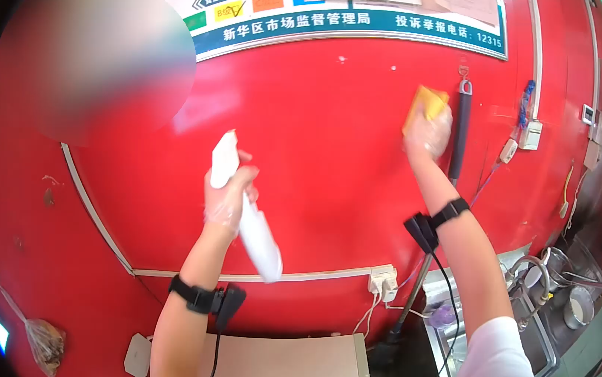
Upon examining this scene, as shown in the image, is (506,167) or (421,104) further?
(506,167)

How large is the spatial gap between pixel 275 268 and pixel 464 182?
48.9 cm

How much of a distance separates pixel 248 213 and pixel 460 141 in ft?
1.46

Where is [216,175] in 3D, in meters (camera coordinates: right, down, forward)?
(-0.102, -0.016, 0.260)

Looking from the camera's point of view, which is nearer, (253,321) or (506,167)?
(506,167)

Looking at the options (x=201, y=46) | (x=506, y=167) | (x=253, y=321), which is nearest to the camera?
(x=201, y=46)

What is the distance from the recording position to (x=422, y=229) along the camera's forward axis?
316 mm

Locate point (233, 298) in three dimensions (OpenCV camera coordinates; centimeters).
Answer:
(-9.5, 15.2, 28.1)

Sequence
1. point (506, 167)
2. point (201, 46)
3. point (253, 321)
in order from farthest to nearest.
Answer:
point (253, 321) > point (506, 167) > point (201, 46)

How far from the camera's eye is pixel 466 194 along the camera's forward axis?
1.595 ft

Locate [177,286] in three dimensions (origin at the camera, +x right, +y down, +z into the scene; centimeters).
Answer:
(-15.8, 12.1, 23.8)

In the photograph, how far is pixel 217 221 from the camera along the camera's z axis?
0.26 m

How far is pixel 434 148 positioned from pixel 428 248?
0.16 m

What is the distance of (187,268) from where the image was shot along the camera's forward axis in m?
0.24

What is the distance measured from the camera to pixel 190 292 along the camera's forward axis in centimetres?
23.7

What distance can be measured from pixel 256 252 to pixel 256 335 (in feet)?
2.63

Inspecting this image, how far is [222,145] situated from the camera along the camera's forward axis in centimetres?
27.4

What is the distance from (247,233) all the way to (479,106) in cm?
53.5

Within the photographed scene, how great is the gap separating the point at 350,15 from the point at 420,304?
90.2 centimetres

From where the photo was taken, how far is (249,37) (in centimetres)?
33.4

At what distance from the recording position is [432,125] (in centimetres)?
32.1

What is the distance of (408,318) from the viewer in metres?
0.72
